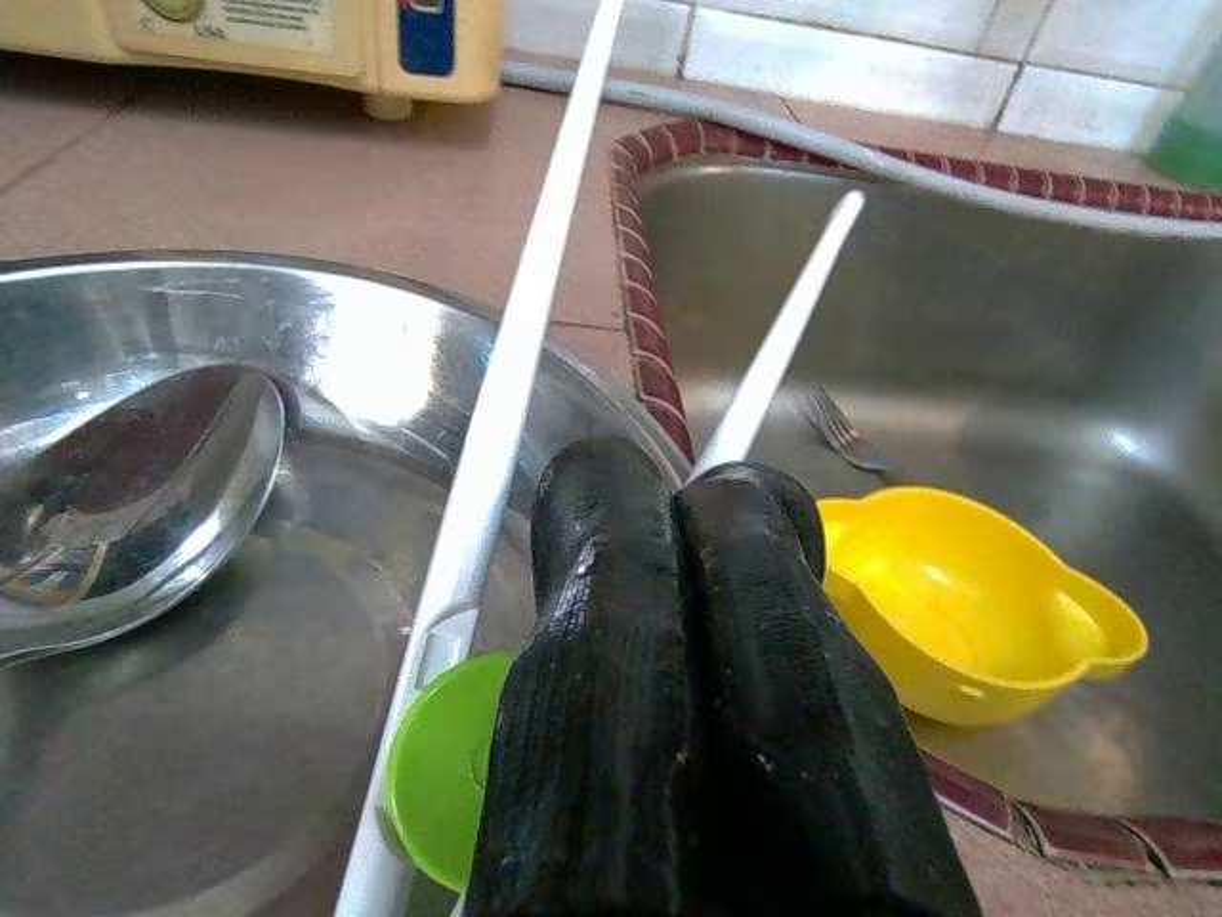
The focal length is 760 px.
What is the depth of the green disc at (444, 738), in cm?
7.6
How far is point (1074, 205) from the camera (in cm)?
39.9
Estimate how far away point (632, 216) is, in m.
0.274
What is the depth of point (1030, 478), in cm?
45.2
